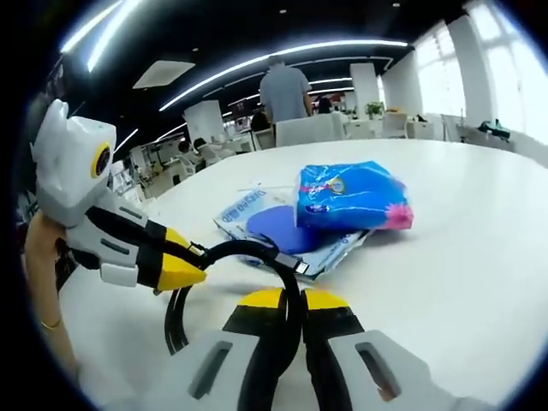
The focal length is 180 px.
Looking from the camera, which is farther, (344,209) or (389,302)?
(344,209)

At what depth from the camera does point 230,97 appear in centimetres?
457.8

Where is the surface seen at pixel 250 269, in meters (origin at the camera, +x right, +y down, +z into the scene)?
(-0.045, 0.067, 0.193)

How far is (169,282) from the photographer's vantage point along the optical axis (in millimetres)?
113

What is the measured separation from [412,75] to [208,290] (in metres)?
5.35

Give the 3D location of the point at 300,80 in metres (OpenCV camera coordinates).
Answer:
(0.109, -1.349, 1.547)

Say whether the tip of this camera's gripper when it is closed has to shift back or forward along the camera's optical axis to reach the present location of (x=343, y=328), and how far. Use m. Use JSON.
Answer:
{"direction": "back", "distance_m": 0.064}

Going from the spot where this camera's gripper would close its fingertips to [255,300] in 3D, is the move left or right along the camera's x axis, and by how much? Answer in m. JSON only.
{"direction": "left", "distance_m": 0.030}

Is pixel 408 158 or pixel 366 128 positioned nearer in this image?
pixel 408 158

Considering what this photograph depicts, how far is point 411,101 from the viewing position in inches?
130.79

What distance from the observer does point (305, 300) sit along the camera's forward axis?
94 mm

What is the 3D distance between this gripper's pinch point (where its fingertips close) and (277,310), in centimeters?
5.1

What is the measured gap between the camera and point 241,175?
579 mm

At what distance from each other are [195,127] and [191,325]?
588.6 centimetres

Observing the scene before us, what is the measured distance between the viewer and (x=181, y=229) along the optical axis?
31.1 cm

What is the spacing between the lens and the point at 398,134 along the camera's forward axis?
2.32m

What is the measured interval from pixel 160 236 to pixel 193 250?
36mm

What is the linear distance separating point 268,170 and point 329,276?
44.6 centimetres

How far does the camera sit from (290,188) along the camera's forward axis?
15.12 inches

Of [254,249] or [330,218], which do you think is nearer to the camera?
[254,249]

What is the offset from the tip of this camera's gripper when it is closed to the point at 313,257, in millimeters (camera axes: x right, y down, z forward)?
(13, -6, 54)

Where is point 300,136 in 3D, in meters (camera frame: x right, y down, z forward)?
(0.074, -0.558, 1.316)

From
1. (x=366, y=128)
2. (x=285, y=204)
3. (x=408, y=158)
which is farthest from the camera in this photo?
(x=366, y=128)

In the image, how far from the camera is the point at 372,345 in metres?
0.05

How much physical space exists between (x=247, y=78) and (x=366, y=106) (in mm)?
3620

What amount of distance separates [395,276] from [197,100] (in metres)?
6.20

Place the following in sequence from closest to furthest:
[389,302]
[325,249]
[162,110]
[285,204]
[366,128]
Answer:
[389,302] < [325,249] < [285,204] < [366,128] < [162,110]
